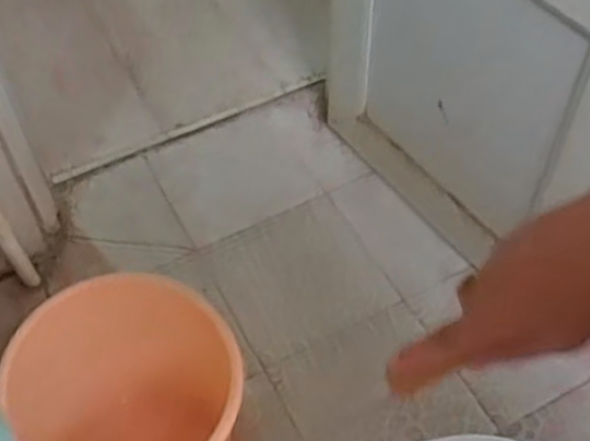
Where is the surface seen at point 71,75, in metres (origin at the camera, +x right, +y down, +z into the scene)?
(-0.501, -0.324, 1.758)

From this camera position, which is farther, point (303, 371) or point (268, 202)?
point (268, 202)

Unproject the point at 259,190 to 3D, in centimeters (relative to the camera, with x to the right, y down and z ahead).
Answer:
(-7.3, -6.2, 162.2)

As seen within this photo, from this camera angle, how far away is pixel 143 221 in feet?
5.190

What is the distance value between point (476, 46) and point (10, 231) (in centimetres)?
84.9

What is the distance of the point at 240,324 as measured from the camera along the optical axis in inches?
56.50

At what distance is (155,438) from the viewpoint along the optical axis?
1.348 meters

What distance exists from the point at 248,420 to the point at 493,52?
72.8 centimetres

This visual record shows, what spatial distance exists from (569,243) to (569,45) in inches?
29.09

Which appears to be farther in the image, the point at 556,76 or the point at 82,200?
the point at 82,200

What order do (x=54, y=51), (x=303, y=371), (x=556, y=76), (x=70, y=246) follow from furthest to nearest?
(x=54, y=51) → (x=70, y=246) → (x=303, y=371) → (x=556, y=76)

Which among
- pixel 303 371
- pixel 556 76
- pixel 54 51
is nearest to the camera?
pixel 556 76

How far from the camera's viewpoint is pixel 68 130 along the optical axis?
1.674m

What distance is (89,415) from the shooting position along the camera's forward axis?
1266 millimetres

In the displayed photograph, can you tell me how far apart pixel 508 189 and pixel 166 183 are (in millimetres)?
694

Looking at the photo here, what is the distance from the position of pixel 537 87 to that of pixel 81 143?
3.100 feet

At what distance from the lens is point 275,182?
1635 mm

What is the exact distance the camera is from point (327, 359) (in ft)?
4.655

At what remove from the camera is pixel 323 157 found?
5.502 feet

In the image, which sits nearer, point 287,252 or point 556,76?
point 556,76

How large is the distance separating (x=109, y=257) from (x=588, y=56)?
939mm

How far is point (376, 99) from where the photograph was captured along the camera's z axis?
1.517m

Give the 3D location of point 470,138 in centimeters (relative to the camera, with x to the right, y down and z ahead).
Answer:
(30.4, -14.3, 136.4)
